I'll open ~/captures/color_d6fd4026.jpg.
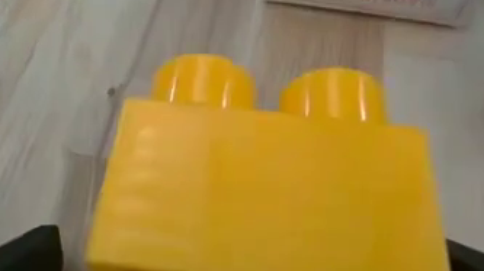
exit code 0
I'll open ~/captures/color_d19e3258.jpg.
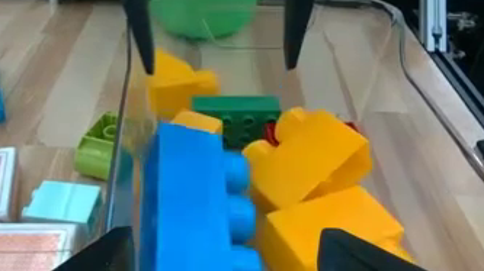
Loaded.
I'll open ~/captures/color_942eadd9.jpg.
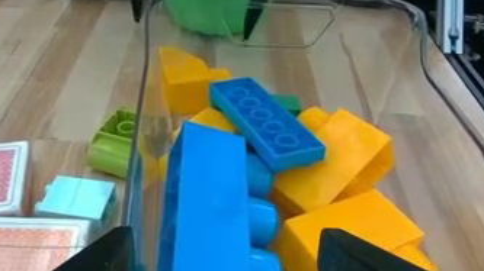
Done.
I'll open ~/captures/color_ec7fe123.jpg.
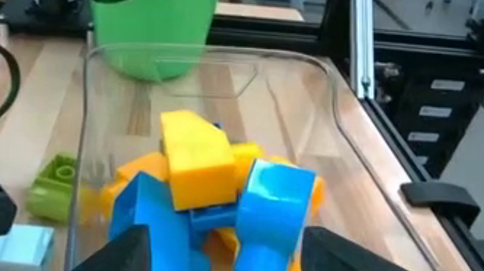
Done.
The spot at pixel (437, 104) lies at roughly 71 cm from the camera.
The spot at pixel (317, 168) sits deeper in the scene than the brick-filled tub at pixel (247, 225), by 19 cm.
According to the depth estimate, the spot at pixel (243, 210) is 24 cm from the camera.
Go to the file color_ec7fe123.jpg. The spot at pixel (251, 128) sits 47 cm from the camera.
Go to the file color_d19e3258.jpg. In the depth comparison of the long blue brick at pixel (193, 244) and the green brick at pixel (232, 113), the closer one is the long blue brick.
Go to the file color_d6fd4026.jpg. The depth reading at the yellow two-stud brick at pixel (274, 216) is 8 cm.
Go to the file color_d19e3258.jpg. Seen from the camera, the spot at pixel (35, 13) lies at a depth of 53 cm.
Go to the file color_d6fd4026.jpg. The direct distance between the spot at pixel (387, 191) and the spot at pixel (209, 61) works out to 5 cm.
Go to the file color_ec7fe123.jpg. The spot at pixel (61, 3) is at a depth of 57 cm.
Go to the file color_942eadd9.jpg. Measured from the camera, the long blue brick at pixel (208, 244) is 22 cm away.
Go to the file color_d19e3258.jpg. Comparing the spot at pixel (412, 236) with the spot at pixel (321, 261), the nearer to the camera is the spot at pixel (321, 261).
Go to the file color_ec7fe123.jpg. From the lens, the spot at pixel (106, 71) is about 52 cm away.
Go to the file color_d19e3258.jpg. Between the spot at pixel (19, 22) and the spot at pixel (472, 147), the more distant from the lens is the spot at pixel (19, 22).
